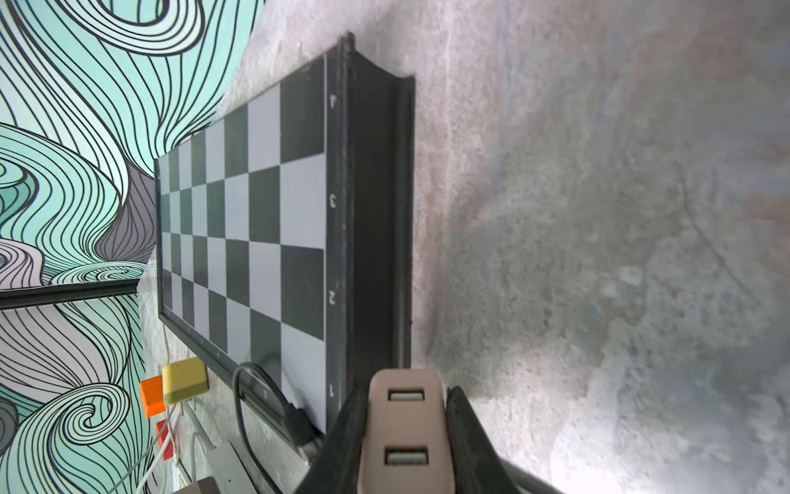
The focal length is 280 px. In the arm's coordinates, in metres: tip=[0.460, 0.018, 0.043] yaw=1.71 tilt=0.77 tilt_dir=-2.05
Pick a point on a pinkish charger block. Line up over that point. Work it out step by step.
Pinkish charger block: at (406, 432)
Spot straight below the gripper: (403, 402)
Error right in the picture ≈ 0.010 m
Error up in the picture ≈ 0.002 m
Picture right, in the arm's axes = (cos(yaw), sin(yaw)) = (cos(1.71), sin(1.71)) = (-0.139, 0.990)
Picture up, in the arm's axes = (-sin(yaw), cos(yaw)) = (-0.990, -0.139)
Move = error right · picture right + error up · picture up = 0.010 · (-0.139, 0.990) + 0.002 · (-0.990, -0.139) = (-0.003, 0.010) m
Goal = tip + move = (0.460, 0.018) + (-0.003, 0.010) = (0.457, 0.028) m
Length of the move = √((-0.003)² + 0.010²) = 0.010 m
Already lined up (within 0.02 m)? 0.010 < 0.02, so yes
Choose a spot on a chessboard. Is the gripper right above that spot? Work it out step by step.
Chessboard: at (256, 205)
Spot straight below the gripper: (403, 402)
Error right in the picture ≈ -0.115 m
Error up in the picture ≈ 0.069 m
Picture right, in the arm's axes = (cos(yaw), sin(yaw)) = (cos(1.71), sin(1.71)) = (-0.139, 0.990)
Picture up, in the arm's axes = (-sin(yaw), cos(yaw)) = (-0.990, -0.139)
Move = error right · picture right + error up · picture up = -0.115 · (-0.139, 0.990) + 0.069 · (-0.990, -0.139) = (-0.052, -0.123) m
Goal = tip + move = (0.460, 0.018) + (-0.052, -0.123) = (0.408, -0.105) m
Length of the move = √((-0.052)² + (-0.123)²) = 0.134 m
Lined up (within 0.02 m)? 0.134 ≥ 0.02, so no
